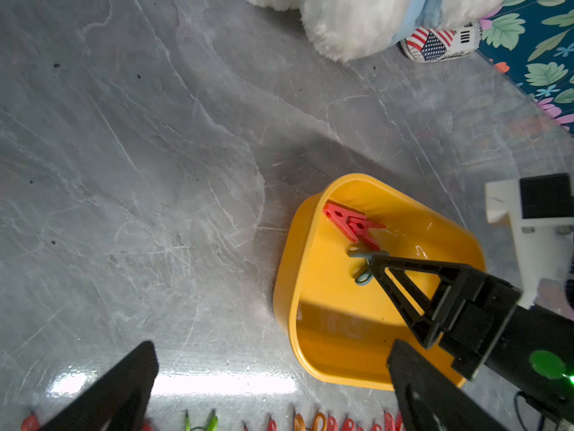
What's the additional depth of the spot at [258, 35] compared with the spot at [529, 394]? Roughly is fine. Answer: 4 inches farther.
how far away is the spot at [511, 291] from the camera in this shot
Roughly is fine. Answer: Depth: 6 inches.
please estimate depth for the spot at [346, 209]
Roughly is fine. Answer: Approximately 11 inches.
Need to know the nearer one: the spot at [332, 105] or the spot at [462, 276]. Answer: Closer: the spot at [462, 276]
